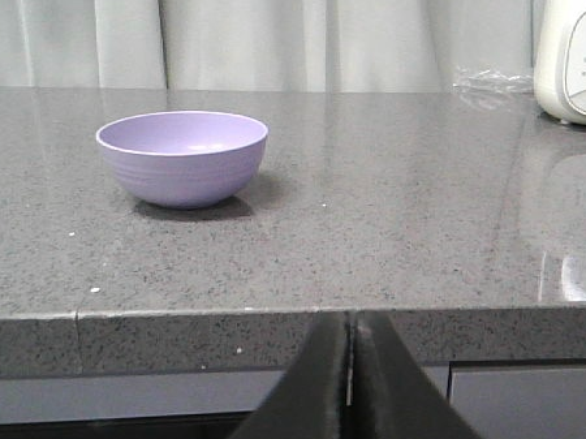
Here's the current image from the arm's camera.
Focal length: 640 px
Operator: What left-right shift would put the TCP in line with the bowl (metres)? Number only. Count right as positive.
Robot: -0.121
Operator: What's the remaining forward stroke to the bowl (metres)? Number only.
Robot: 0.341
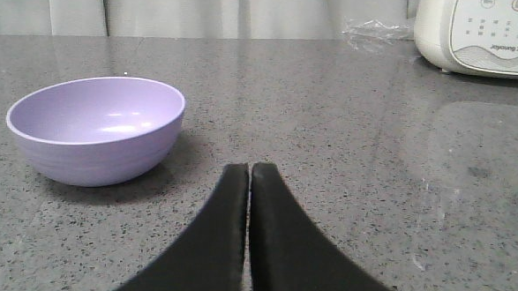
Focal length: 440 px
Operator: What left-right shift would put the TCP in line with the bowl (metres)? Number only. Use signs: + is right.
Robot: -0.135
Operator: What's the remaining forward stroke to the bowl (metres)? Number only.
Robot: 0.256
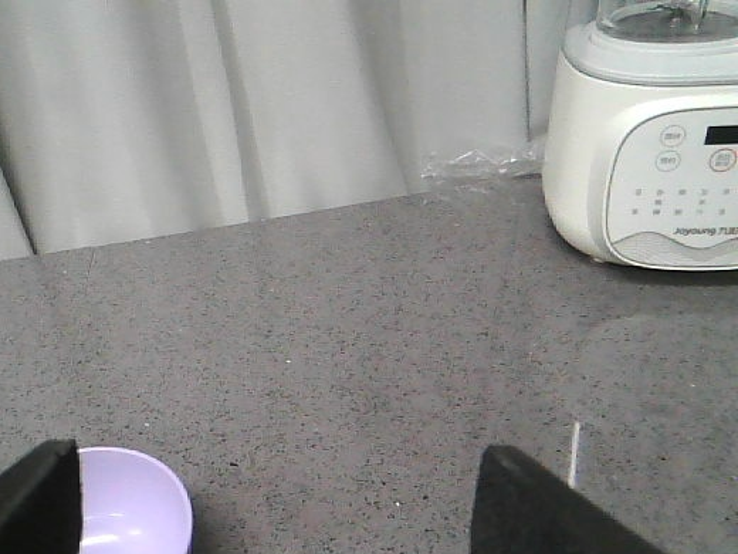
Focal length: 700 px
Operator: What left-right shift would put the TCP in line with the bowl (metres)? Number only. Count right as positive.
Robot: -0.083
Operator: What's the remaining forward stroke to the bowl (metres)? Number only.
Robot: 0.243
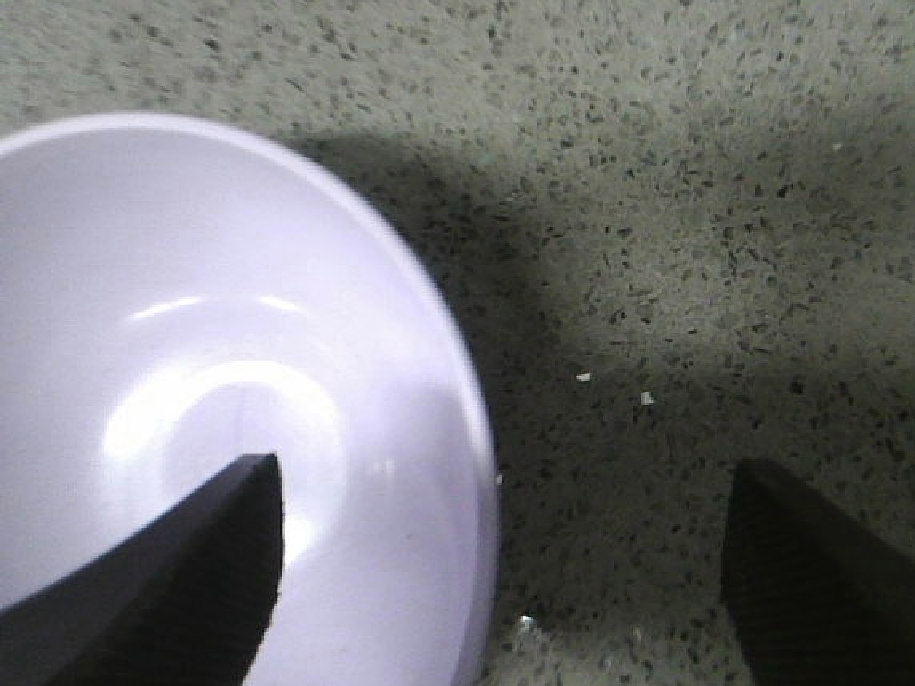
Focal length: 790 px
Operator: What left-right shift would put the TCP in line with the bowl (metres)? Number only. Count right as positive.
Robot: -0.065
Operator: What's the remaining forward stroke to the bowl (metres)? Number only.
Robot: 0.062
